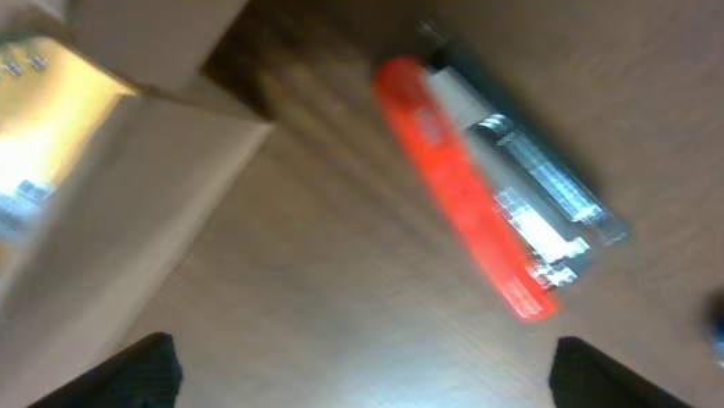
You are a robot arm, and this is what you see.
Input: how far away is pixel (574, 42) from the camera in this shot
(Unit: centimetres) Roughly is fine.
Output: 16 centimeters
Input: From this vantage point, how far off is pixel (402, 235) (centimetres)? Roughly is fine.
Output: 17 centimeters
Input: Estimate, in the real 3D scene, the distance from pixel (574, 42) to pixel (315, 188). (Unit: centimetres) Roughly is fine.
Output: 11 centimeters
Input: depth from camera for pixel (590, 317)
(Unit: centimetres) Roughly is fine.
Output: 18 centimeters
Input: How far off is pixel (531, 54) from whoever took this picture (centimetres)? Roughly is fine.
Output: 16 centimeters
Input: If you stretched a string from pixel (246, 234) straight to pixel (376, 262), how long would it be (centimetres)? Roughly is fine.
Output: 5 centimeters
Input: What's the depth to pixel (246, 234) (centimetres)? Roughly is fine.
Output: 17 centimeters
